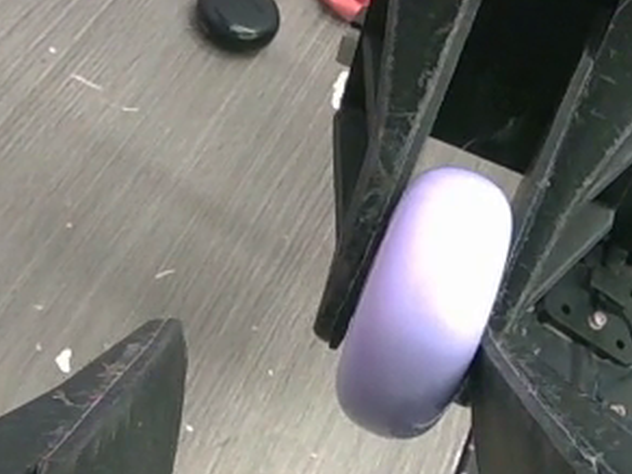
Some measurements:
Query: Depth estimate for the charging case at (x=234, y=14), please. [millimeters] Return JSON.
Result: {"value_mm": 484}
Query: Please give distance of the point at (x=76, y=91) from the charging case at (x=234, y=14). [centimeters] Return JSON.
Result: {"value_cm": 10.2}
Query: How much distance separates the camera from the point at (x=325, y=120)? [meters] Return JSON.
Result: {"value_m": 0.499}
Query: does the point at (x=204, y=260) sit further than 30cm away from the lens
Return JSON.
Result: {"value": true}
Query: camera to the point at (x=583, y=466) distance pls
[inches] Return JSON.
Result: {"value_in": 3.3}
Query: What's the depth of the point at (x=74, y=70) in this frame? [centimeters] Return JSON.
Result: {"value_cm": 44.8}
